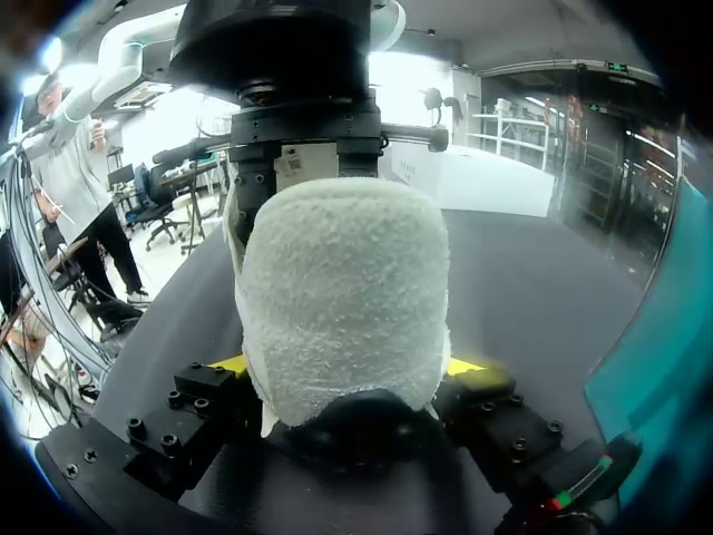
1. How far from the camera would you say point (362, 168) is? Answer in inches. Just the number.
5
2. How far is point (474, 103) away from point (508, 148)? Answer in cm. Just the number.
140
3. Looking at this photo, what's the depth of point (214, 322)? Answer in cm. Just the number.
17
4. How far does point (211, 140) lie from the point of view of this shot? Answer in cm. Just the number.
11
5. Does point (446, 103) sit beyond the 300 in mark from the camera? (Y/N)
N.
